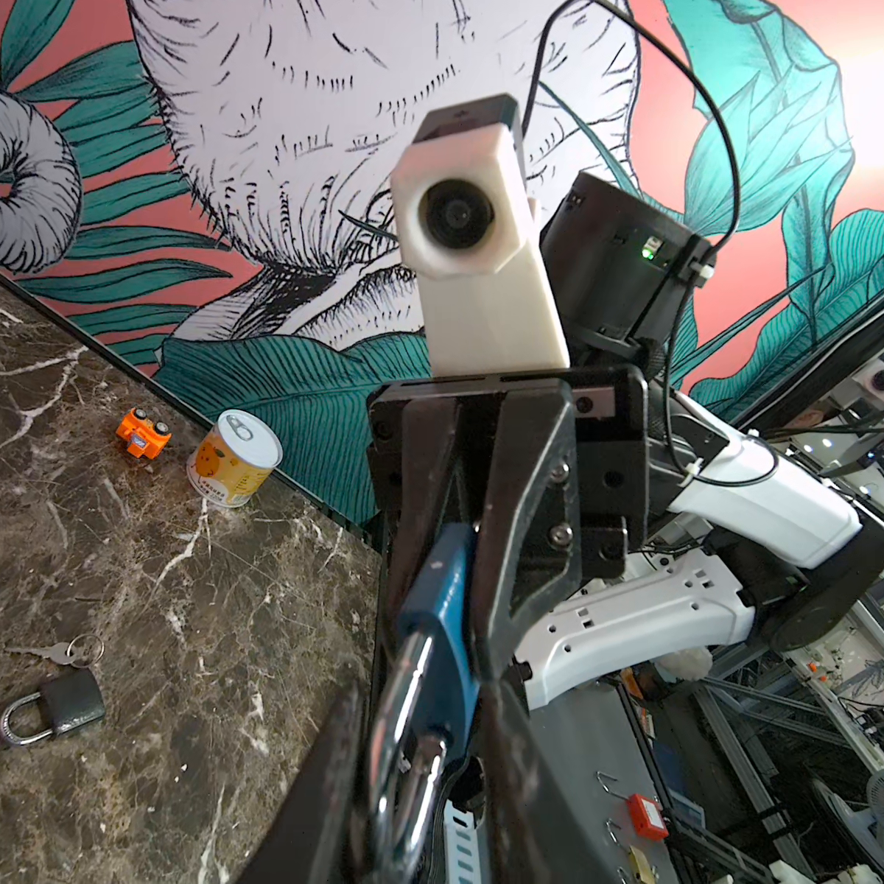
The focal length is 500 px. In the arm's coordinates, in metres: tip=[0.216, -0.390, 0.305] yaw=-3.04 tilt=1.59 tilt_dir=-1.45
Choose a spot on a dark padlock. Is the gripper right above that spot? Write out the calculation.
Dark padlock: at (68, 697)
Spot straight below the gripper: below the picture
Offset right in the picture ≈ -0.049 m
Offset up in the picture ≈ 0.148 m
Picture right, in the arm's axes = (cos(yaw), sin(yaw)) = (cos(-3.04), sin(-3.04)) = (-0.995, -0.101)
Picture up, in the arm's axes = (-sin(yaw), cos(yaw)) = (0.101, -0.995)
Move = offset right × picture right + offset up × picture up = -0.049 × (-0.995, -0.101) + 0.148 × (0.101, -0.995) = (0.064, -0.142) m
New position = tip + move = (0.216, -0.390) + (0.064, -0.142) = (0.280, -0.532) m
Distance to move = √(0.064² + (-0.142)²) = 0.156 m
Lined up (within 0.02 m)? 0.156 ≥ 0.02, so no
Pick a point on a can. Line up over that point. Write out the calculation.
Can: at (236, 455)
Spot straight below the gripper: below the picture
Offset right in the picture ≈ -0.047 m
Offset up in the picture ≈ 0.369 m
Picture right, in the arm's axes = (cos(yaw), sin(yaw)) = (cos(-3.04), sin(-3.04)) = (-0.995, -0.101)
Picture up, in the arm's axes = (-sin(yaw), cos(yaw)) = (0.101, -0.995)
Move = offset right × picture right + offset up × picture up = -0.047 × (-0.995, -0.101) + 0.369 × (0.101, -0.995) = (0.084, -0.362) m
New position = tip + move = (0.216, -0.390) + (0.084, -0.362) = (0.300, -0.752) m
Distance to move = √(0.084² + (-0.362)²) = 0.372 m
Lined up before the move (within 0.02 m)? 0.372 ≥ 0.02, so no
